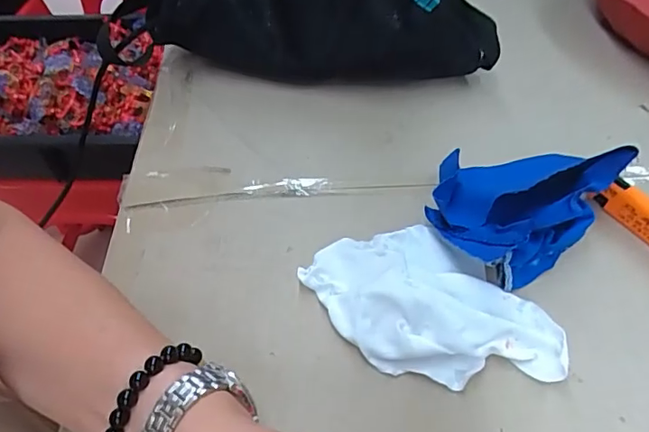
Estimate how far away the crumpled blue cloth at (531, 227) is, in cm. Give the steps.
Edges: (440, 164), (629, 164)
True size: about 11.8 cm
Size in pixels = 629 - 440 = 189 px
Focal length: about 510 px
Distance from the camera = focal length * true size / size in pixels = 510 * 11.8 / 189 = 31.8 cm
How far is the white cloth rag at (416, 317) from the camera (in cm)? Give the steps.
Edges: (347, 238), (546, 382)
True size: about 13.4 cm
Size in pixels = sqrt((546 - 347)^2 + (382 - 238)^2) = 246 px
Distance from the camera = focal length * true size / size in pixels = 510 * 13.4 / 246 = 27.8 cm
